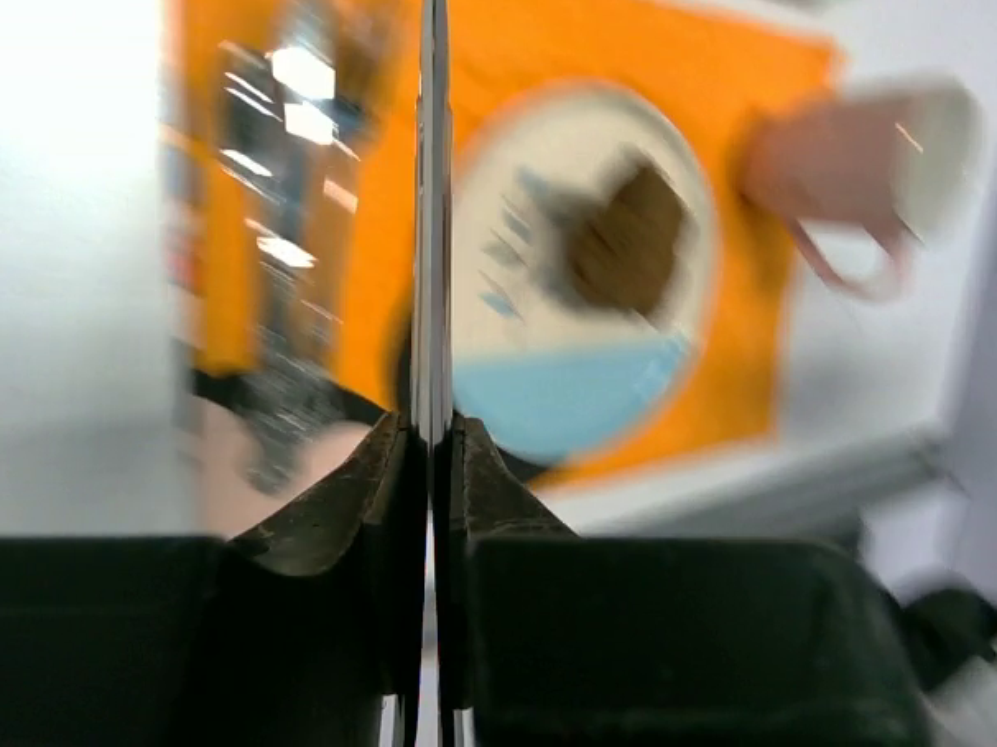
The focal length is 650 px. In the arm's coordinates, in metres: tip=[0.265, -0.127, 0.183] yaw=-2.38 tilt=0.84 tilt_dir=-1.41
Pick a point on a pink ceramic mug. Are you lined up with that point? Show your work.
Pink ceramic mug: at (877, 162)
Spot straight below the gripper: (251, 327)
Offset right in the picture ≈ 0.314 m
Offset up in the picture ≈ 0.077 m
Picture right, in the arm's axes = (cos(yaw), sin(yaw)) = (cos(-2.38), sin(-2.38)) = (-0.724, -0.690)
Picture up, in the arm's axes = (-sin(yaw), cos(yaw)) = (0.690, -0.724)
Move = offset right * picture right + offset up * picture up = 0.314 * (-0.724, -0.690) + 0.077 * (0.690, -0.724) = (-0.174, -0.272) m
New position = tip + move = (0.265, -0.127) + (-0.174, -0.272) = (0.091, -0.399) m
Distance to move = sqrt((-0.174)^2 + (-0.272)^2) = 0.323 m
Lined up (within 0.02 m)? 0.323 >= 0.02, so no
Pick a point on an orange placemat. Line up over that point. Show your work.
Orange placemat: at (527, 27)
Spot straight below the gripper: (251, 327)
Offset right in the picture ≈ 0.137 m
Offset up in the picture ≈ 0.138 m
Picture right, in the arm's axes = (cos(yaw), sin(yaw)) = (cos(-2.38), sin(-2.38)) = (-0.724, -0.690)
Picture up, in the arm's axes = (-sin(yaw), cos(yaw)) = (0.690, -0.724)
Move = offset right * picture right + offset up * picture up = 0.137 * (-0.724, -0.690) + 0.138 * (0.690, -0.724) = (-0.004, -0.194) m
New position = tip + move = (0.265, -0.127) + (-0.004, -0.194) = (0.261, -0.321) m
Distance to move = sqrt((-0.004)^2 + (-0.194)^2) = 0.194 m
Lined up to begin with (within 0.02 m)? 0.194 >= 0.02, so no
